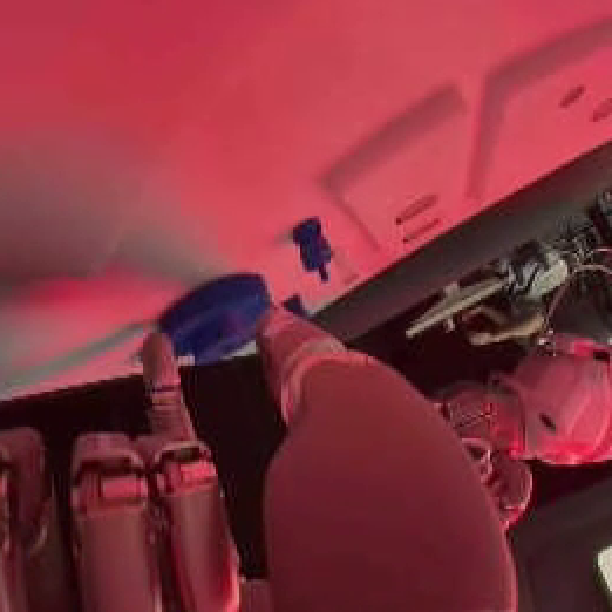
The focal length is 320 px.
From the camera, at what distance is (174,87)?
0.173ft

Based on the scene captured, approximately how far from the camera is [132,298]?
114mm

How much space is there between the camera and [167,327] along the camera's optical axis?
0.14m

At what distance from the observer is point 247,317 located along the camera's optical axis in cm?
15.7

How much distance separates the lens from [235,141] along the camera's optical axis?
7.7cm

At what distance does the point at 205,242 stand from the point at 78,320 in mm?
55

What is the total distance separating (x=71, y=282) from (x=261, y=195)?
6.5 cm

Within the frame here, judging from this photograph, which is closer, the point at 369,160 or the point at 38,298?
the point at 38,298

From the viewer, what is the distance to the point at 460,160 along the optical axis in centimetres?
13.2

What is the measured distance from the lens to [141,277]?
0.11 metres

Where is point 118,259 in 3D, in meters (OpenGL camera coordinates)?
(-0.058, 0.014, -0.089)

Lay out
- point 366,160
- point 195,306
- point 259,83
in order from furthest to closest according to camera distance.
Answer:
1. point 195,306
2. point 366,160
3. point 259,83

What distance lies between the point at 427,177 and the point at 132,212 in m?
0.11

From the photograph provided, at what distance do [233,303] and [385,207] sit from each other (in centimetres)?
7.6

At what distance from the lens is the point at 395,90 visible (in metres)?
0.09

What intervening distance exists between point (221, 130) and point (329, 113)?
0.100 feet

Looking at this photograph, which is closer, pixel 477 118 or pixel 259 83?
pixel 259 83

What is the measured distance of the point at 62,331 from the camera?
0.327 ft

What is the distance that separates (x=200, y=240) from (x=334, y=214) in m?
0.06

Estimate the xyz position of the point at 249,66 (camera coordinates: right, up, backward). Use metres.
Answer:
(-0.010, 0.039, -0.059)

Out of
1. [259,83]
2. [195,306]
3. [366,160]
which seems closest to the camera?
[259,83]

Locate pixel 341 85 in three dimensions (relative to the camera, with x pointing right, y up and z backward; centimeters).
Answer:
(1.0, 4.5, -7.6)

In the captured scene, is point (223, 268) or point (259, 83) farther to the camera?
point (223, 268)
